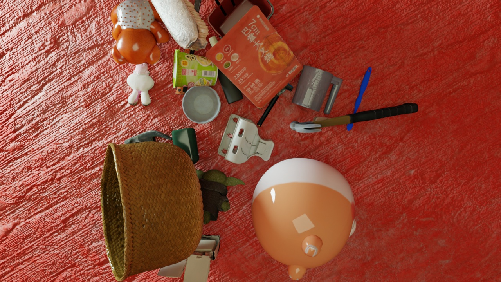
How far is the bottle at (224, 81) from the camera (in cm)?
97.9
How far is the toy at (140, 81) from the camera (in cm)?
100.1
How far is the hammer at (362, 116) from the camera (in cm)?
93.6
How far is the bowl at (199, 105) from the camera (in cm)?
99.7
